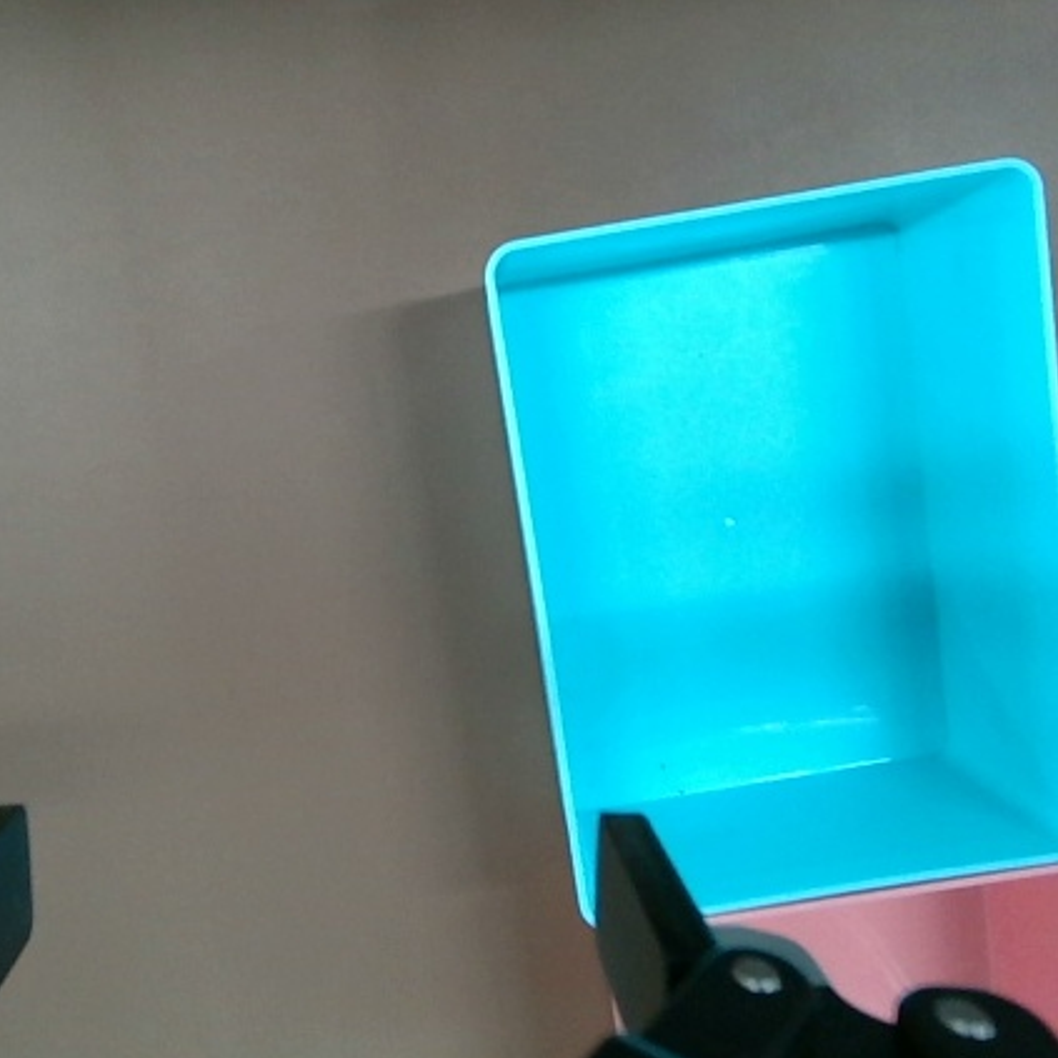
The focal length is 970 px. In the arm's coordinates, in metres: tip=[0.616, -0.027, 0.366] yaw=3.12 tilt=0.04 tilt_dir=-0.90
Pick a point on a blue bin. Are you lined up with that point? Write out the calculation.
Blue bin: pixel (784, 403)
Where the gripper would land: (375, 531)
Error right in the image ≈ 0.222 m
Error up in the image ≈ 0.067 m
Image right, in the arm's axes = (cos(yaw), sin(yaw)) = (cos(3.12), sin(3.12)) = (-1.000, 0.022)
Image up, in the arm's axes = (-sin(yaw), cos(yaw)) = (-0.022, -1.000)
Move = error right × image right + error up × image up = 0.222 × (-1.000, 0.022) + 0.067 × (-0.022, -1.000) = (-0.223, -0.062) m
Goal = tip + move = (0.616, -0.027) + (-0.223, -0.062) = (0.393, -0.089) m
Distance to move = √((-0.223)² + (-0.062)²) = 0.231 m
Lined up (within 0.02 m)? 0.231 ≥ 0.02, so no
